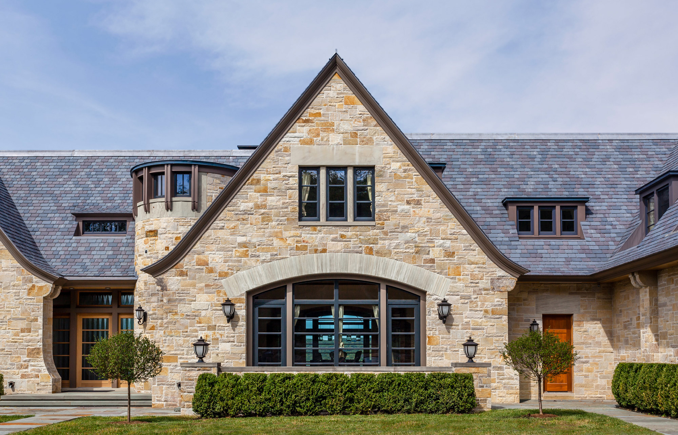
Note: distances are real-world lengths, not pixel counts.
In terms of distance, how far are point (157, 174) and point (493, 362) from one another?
420 inches

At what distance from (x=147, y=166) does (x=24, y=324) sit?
5803 millimetres

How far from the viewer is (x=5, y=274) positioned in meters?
18.2

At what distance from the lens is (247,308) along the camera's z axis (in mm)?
15133

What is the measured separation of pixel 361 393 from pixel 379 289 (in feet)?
8.74

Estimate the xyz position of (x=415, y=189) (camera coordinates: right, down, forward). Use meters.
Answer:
(1.86, -0.70, 15.30)

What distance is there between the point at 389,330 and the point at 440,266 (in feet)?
6.47

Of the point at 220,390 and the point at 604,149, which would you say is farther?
the point at 604,149

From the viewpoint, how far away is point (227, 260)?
597 inches

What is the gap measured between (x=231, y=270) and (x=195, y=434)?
4687mm

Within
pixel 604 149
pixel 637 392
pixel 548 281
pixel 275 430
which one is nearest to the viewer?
pixel 275 430

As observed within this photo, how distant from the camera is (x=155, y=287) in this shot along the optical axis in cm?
1738

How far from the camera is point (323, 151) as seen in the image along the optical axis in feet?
50.6

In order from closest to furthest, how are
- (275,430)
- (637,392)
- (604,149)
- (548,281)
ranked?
(275,430) < (637,392) < (548,281) < (604,149)

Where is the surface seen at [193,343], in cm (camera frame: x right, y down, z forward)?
(-339, 295, 1464)

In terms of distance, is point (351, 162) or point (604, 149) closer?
point (351, 162)

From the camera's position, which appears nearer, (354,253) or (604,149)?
(354,253)

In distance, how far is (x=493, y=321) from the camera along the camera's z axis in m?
15.1

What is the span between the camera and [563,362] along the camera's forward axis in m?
13.2

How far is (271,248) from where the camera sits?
49.9ft

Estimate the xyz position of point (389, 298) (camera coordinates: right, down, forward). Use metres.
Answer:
(1.23, 1.98, 15.29)

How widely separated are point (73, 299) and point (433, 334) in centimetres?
1161

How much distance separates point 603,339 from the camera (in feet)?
57.1
